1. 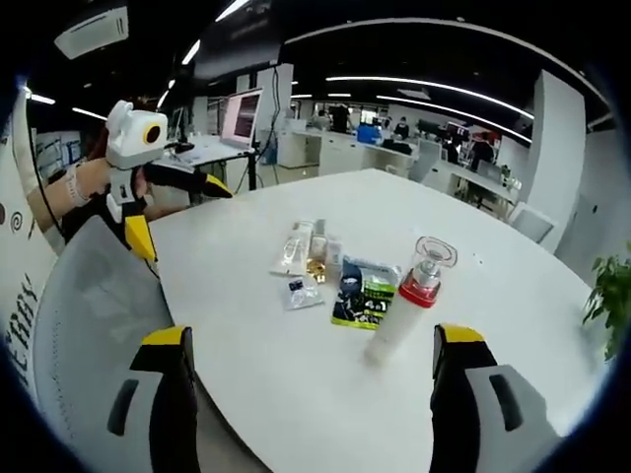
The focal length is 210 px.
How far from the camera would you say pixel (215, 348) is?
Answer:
22.2 cm.
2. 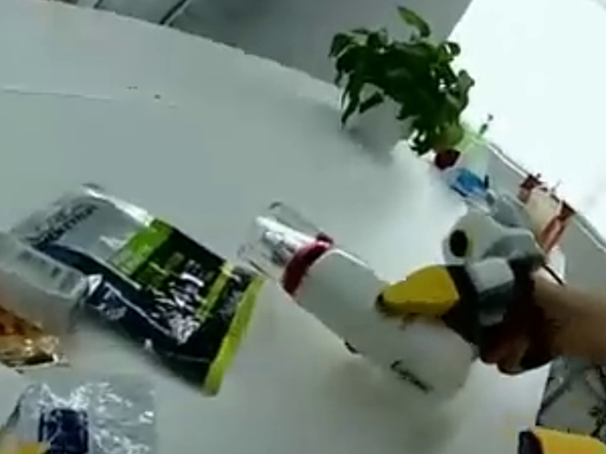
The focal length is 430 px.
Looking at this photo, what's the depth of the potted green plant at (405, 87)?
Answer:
91.2 cm.
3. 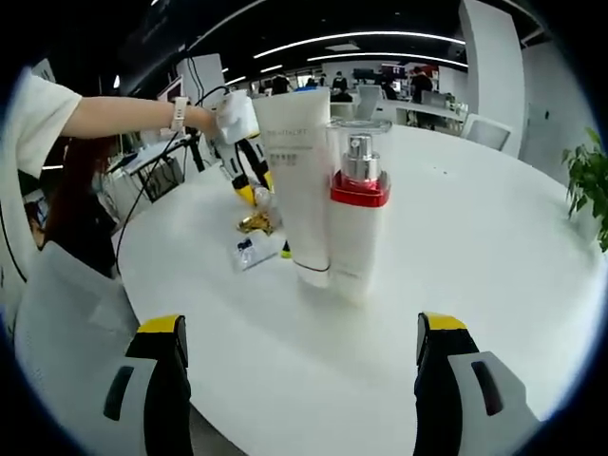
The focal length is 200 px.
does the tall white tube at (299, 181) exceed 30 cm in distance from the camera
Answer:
No.
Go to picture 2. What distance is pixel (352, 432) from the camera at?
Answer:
24.2 cm.
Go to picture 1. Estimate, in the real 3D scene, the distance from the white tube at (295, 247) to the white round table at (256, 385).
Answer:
25.5 cm.
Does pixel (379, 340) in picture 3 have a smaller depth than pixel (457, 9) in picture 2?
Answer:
Yes.
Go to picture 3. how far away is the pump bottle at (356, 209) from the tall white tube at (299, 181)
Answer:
4.6 cm.
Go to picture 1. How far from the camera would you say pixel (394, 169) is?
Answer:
245.6 cm.
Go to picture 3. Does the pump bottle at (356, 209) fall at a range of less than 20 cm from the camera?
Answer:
Yes.
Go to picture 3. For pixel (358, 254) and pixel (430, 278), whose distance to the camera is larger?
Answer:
Pixel (430, 278).
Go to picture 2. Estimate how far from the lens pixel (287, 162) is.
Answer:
58.5 cm.
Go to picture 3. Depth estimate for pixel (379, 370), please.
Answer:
13.2 cm.
